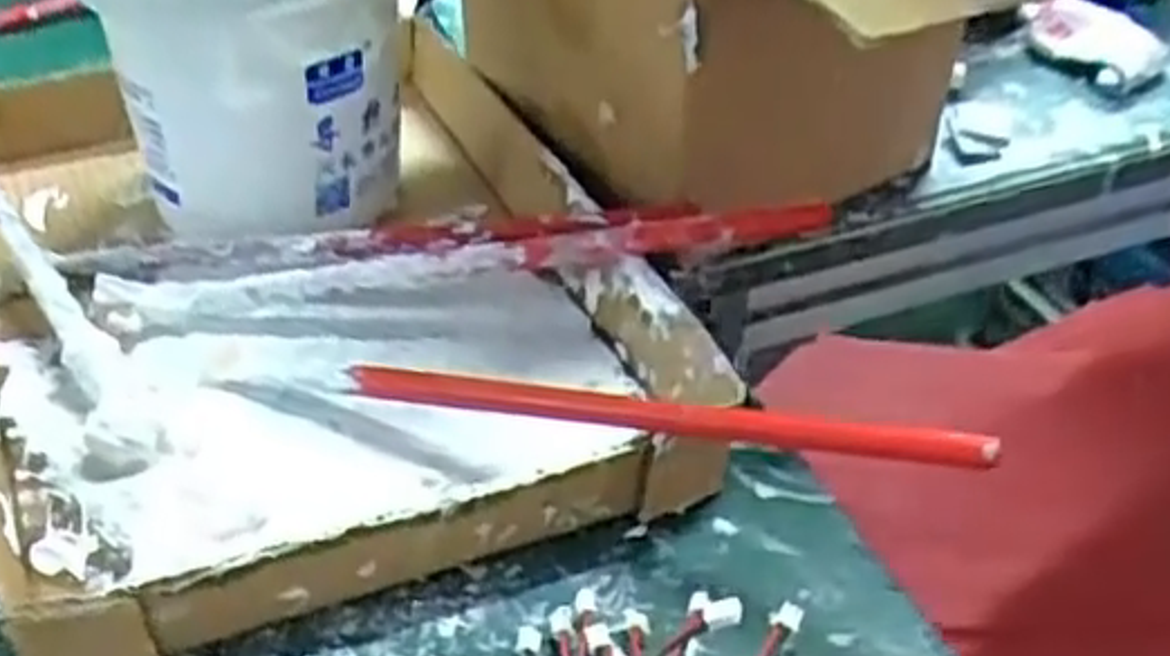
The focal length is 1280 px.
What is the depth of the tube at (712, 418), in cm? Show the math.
Edges: (350, 381), (999, 454)
Physical span ~ 19.6 cm
Span in pixels = sqrt((999 - 350)**2 + (454 - 381)**2) = 653 px
Depth = focal length * physical span / span in pixels = 1280 * 19.6 / 653 = 38.4 cm
